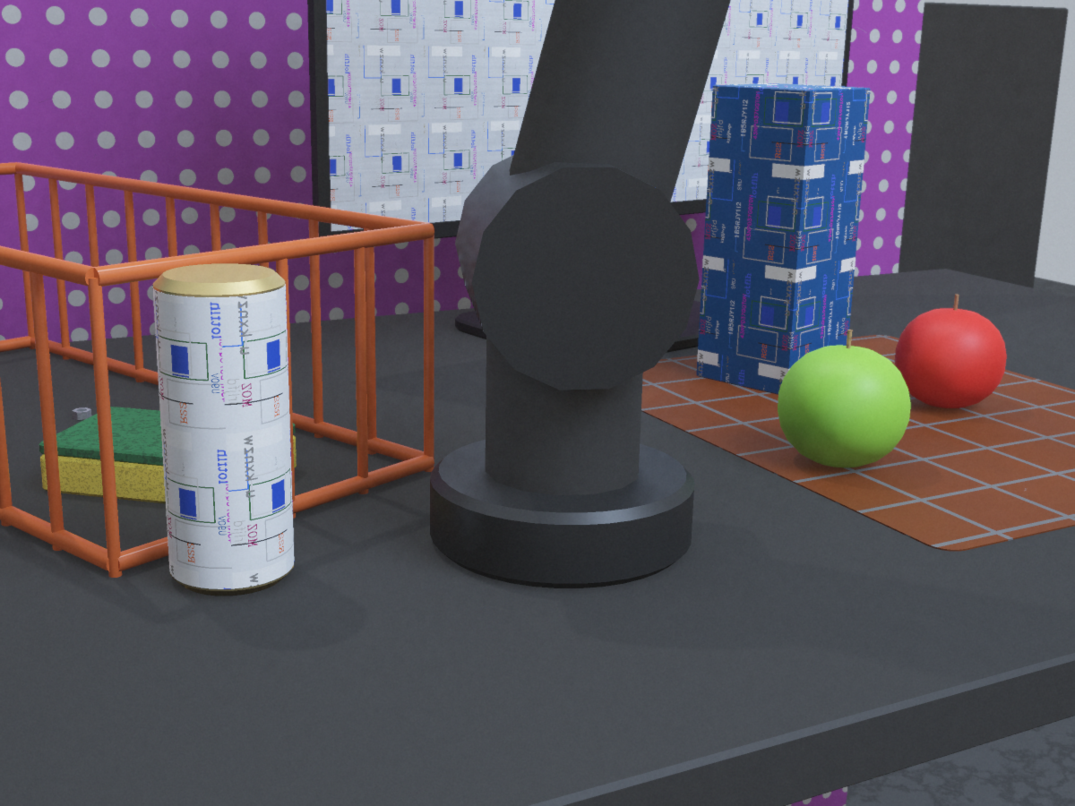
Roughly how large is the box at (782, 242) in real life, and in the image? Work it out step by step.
Actual size: about 20.2 cm
Edges: (774, 393), (791, 84)
Apparent size = sqrt((791 - 774)^2 + (393 - 84)^2) = 309 px
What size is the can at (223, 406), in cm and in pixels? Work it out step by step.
Actual size: about 13.8 cm
Edges: (218, 264), (230, 594)
Apparent size = sqrt((230 - 218)^2 + (594 - 264)^2) = 330 px
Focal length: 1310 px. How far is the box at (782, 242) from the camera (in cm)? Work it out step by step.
Distance from the camera = focal length * actual size / apparent size = 1310 * 20.2 / 309 = 85.6 cm
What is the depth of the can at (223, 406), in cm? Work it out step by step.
Distance from the camera = focal length * actual size / apparent size = 1310 * 13.8 / 330 = 54.8 cm
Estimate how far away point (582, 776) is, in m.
0.42
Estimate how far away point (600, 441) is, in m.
0.57
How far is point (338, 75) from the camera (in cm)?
85.2
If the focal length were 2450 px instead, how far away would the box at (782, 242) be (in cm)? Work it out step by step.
Distance from the camera = focal length * actual size / apparent size = 2450 * 20.2 / 309 = 160.2 cm
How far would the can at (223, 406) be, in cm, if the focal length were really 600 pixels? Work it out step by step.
Distance from the camera = focal length * actual size / apparent size = 600 * 13.8 / 330 = 25.1 cm
